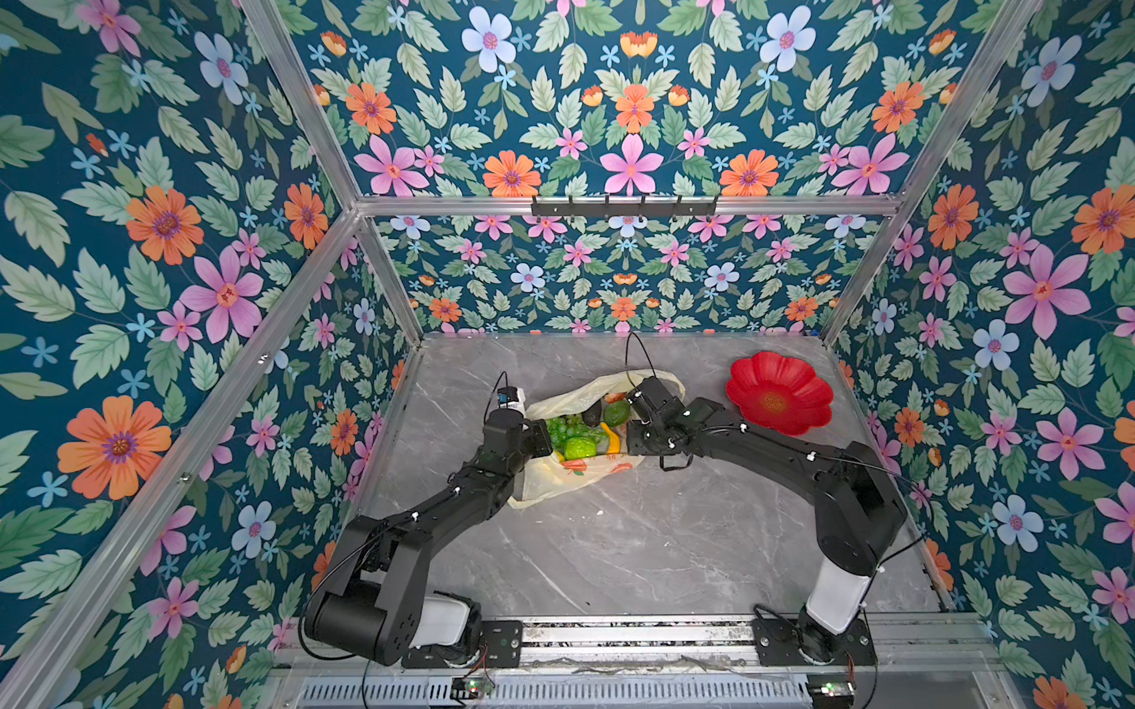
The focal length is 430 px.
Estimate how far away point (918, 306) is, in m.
0.938
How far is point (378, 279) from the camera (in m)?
1.074
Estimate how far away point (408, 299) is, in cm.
117.3
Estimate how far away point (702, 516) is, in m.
0.902
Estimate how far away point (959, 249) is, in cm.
82.3
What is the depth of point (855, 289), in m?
1.118
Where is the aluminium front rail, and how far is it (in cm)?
(582, 639), 77.1 cm
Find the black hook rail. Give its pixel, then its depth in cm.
(607, 209), 94.4 cm
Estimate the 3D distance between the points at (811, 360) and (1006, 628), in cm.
65.5
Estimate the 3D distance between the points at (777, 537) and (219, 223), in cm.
110.2
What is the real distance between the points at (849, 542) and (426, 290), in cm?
107.8
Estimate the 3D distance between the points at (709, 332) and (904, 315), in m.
0.468
